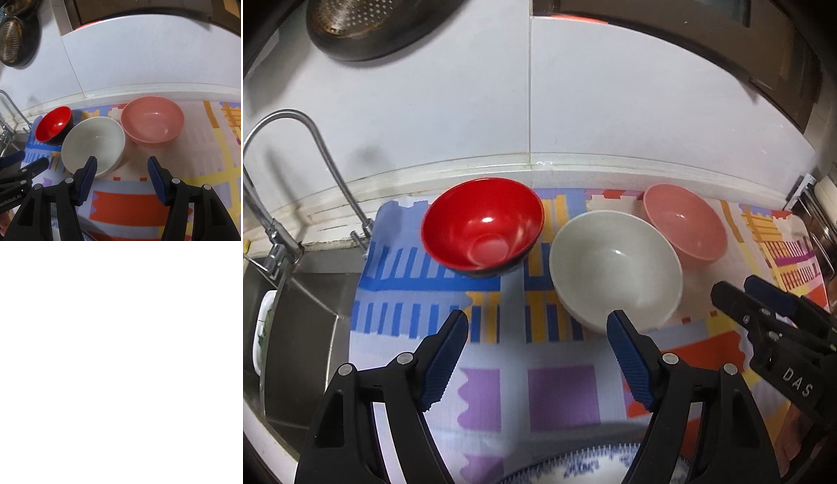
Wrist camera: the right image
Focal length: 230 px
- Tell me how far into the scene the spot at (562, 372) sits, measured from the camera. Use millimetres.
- 187 mm
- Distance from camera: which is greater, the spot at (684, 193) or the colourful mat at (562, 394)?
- the spot at (684, 193)
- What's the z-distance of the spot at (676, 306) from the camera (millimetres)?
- 168 mm
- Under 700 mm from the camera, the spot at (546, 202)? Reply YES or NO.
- YES
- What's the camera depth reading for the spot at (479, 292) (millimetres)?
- 233 mm
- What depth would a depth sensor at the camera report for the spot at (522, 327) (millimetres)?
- 212 mm
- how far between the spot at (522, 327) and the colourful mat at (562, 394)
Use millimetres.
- 76 mm
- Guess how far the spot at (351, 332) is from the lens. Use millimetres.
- 196 mm
